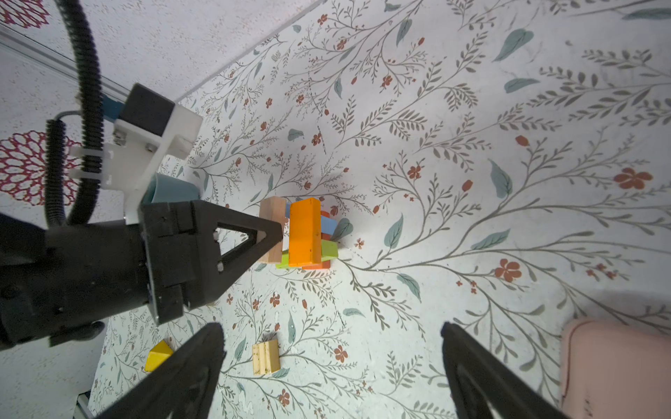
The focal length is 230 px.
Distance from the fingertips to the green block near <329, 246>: 137 mm.
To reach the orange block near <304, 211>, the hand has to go left.
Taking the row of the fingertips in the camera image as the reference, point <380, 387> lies below it.
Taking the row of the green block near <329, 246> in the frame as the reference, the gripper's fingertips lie below it.
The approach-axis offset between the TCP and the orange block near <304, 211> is 133 mm.
